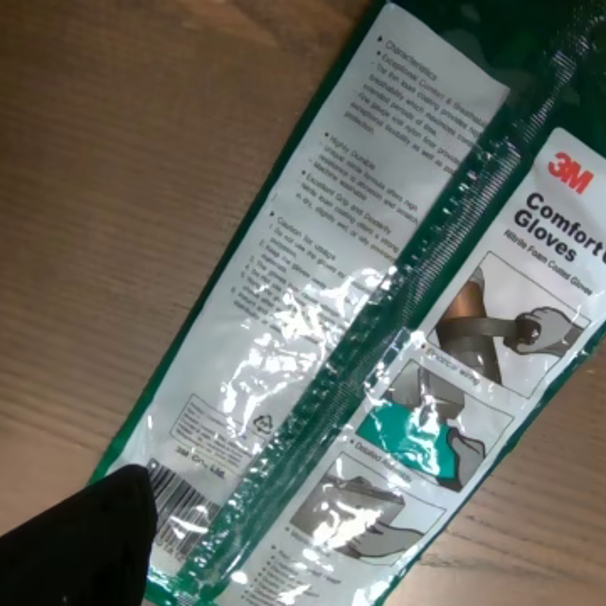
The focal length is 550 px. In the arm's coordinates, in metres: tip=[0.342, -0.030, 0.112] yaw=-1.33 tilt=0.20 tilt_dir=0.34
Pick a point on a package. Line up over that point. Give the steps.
Package: pixel (531, 137)
Going straight down, the gripper lands at: (383, 313)
Offset right in the picture ≈ 0.051 m
Offset up in the picture ≈ 0.066 m
Picture right, in the arm's axes = (cos(yaw), sin(yaw)) = (cos(-1.33), sin(-1.33)) = (0.238, -0.971)
Picture up, in the arm's axes = (-sin(yaw), cos(yaw)) = (0.971, 0.238)
Move = offset right × picture right + offset up × picture up = 0.051 × (0.238, -0.971) + 0.066 × (0.971, 0.238) = (0.076, -0.034) m
Goal = tip + move = (0.342, -0.030) + (0.076, -0.034) = (0.418, -0.064) m
Distance to move = √(0.076² + (-0.034)²) = 0.083 m
Lined up before the move (within 0.02 m)? 0.083 ≥ 0.02, so no
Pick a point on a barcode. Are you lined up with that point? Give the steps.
Barcode: pixel (186, 510)
Going straight down, the gripper lands at: (383, 313)
Offset right in the picture ≈ -0.086 m
Offset up in the picture ≈ -0.094 m
Picture right, in the arm's axes = (cos(yaw), sin(yaw)) = (cos(-1.33), sin(-1.33)) = (0.238, -0.971)
Picture up, in the arm's axes = (-sin(yaw), cos(yaw)) = (0.971, 0.238)
Move = offset right × picture right + offset up × picture up = -0.086 × (0.238, -0.971) + (-0.094) × (0.971, 0.238) = (-0.112, 0.061) m
Goal = tip + move = (0.342, -0.030) + (-0.112, 0.061) = (0.230, 0.031) m
Distance to move = √((-0.112)² + 0.061²) = 0.128 m
Lined up (within 0.02 m)? 0.128 ≥ 0.02, so no
